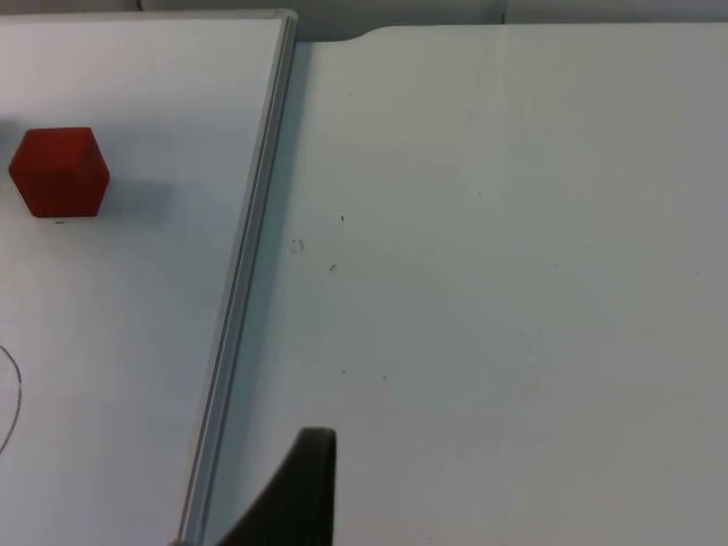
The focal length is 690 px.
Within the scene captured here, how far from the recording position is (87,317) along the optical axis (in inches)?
19.07

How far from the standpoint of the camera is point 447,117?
62.7 centimetres

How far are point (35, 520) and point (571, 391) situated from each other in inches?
12.85

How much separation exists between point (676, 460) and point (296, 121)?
1.373 ft

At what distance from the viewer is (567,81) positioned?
655 mm

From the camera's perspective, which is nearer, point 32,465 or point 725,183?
point 32,465

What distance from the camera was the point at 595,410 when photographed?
432 millimetres

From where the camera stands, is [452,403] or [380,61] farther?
[380,61]

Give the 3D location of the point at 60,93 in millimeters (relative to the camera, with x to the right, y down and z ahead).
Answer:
(-284, -187, 658)

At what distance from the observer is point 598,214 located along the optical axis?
540mm

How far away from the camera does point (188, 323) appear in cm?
47.9

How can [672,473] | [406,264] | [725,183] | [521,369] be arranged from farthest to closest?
1. [725,183]
2. [406,264]
3. [521,369]
4. [672,473]

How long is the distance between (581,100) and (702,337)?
26.8cm

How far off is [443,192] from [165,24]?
0.375 metres

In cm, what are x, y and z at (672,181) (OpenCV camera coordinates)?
(24.8, -8.9, 56.0)

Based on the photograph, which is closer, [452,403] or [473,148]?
[452,403]

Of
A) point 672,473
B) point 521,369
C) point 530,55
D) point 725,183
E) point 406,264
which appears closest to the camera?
point 672,473

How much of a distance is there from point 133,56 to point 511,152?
38.6 centimetres

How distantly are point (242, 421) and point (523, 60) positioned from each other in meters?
0.456

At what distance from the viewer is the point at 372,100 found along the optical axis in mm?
650

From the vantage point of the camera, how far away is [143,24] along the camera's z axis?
0.732 m

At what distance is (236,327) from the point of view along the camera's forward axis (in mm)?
479

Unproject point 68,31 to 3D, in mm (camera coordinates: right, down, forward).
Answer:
(-307, -273, 730)
